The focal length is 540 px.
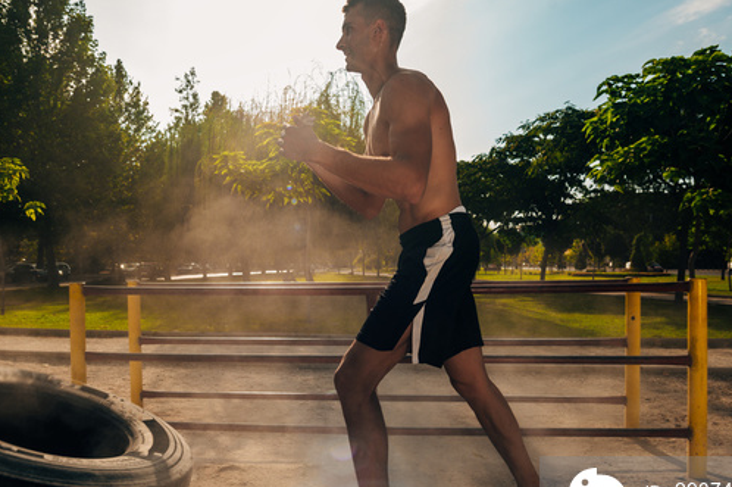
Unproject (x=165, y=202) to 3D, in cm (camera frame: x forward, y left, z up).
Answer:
(2782, 1074, 220)

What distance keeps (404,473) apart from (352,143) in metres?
12.3

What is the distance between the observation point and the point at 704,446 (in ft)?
11.4

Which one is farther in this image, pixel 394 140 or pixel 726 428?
pixel 726 428

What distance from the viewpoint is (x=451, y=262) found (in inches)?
90.1

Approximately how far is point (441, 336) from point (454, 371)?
30 cm

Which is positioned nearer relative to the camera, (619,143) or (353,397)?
(353,397)

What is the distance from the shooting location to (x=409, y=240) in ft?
7.59

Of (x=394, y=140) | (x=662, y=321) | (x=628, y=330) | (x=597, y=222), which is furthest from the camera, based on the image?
(x=597, y=222)

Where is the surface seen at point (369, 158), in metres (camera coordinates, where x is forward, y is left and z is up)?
(2.11, -0.01, 0.33)

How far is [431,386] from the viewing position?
6299 millimetres

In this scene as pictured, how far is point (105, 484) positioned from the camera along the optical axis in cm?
174

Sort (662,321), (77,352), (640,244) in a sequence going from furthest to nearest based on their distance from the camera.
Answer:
(640,244) → (662,321) → (77,352)

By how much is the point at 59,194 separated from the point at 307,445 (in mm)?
26500

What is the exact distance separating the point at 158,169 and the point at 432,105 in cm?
2910

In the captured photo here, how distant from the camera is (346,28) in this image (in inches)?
95.7

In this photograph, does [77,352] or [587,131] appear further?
[587,131]

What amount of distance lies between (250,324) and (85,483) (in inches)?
417

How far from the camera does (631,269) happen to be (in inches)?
2914

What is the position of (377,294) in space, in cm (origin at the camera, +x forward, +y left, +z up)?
(363, -6, -35)

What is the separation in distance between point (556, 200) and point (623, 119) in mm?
15271

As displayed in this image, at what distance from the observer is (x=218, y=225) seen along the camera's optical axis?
24046mm

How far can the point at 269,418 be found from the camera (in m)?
4.77
